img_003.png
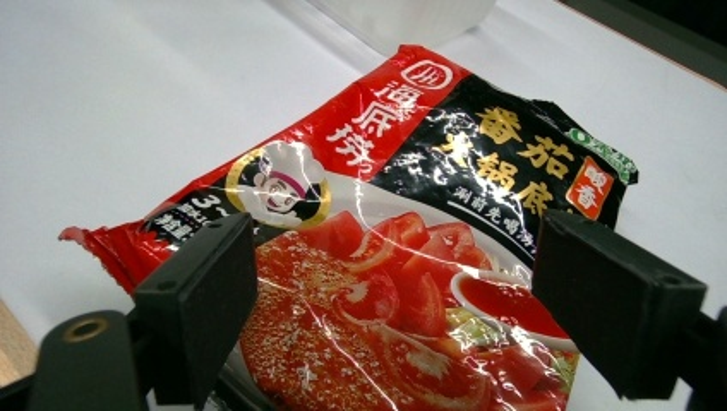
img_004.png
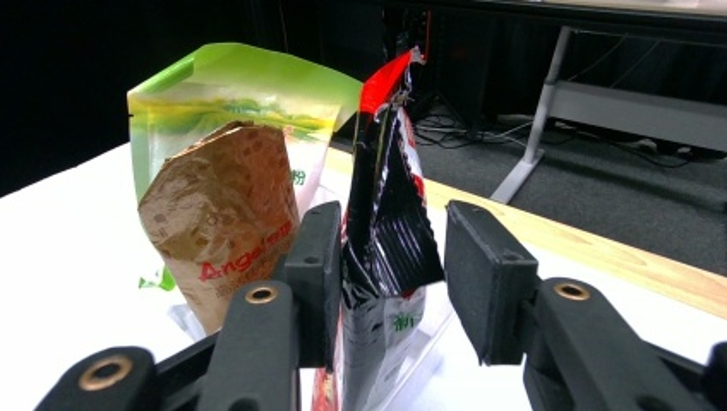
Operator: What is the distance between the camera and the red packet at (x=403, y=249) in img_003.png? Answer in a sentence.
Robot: Looking through the camera, the red packet at (x=403, y=249) in img_003.png is about 141 millimeters away.
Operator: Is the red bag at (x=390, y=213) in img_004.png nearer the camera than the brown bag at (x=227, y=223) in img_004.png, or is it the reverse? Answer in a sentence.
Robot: Depth-wise, of the red bag at (x=390, y=213) in img_004.png and the brown bag at (x=227, y=223) in img_004.png, the nearer is the red bag.
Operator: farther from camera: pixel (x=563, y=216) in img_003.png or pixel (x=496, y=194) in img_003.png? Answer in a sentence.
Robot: Comparing pixel (x=563, y=216) in img_003.png with pixel (x=496, y=194) in img_003.png, the object at greater depth is pixel (x=496, y=194) in img_003.png.
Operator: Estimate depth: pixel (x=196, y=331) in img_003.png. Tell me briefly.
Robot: The depth at pixel (x=196, y=331) in img_003.png is 62 millimeters.
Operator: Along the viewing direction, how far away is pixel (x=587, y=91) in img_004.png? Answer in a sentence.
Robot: Measured from the camera, pixel (x=587, y=91) in img_004.png is 1453 millimeters away.
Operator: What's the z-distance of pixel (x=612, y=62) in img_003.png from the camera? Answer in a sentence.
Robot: Pixel (x=612, y=62) in img_003.png lies at roughly 344 millimeters from the camera.
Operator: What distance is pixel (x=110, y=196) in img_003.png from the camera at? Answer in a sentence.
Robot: Measured from the camera, pixel (x=110, y=196) in img_003.png is 155 millimeters away.
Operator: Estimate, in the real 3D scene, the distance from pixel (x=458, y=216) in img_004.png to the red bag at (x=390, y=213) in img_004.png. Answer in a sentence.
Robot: Between pixel (x=458, y=216) in img_004.png and the red bag at (x=390, y=213) in img_004.png, the distance is 20 millimeters.
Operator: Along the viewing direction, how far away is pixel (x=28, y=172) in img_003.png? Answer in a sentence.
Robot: Measured from the camera, pixel (x=28, y=172) in img_003.png is 153 millimeters away.
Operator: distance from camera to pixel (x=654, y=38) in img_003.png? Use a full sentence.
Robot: The distance between the camera and pixel (x=654, y=38) in img_003.png comes out to 1406 millimeters.
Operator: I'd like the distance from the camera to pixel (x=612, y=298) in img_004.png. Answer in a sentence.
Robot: Measured from the camera, pixel (x=612, y=298) in img_004.png is 316 millimeters away.
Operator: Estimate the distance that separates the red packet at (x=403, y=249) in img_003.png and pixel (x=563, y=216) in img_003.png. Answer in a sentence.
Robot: As the crow flies, the red packet at (x=403, y=249) in img_003.png to pixel (x=563, y=216) in img_003.png is 63 millimeters.
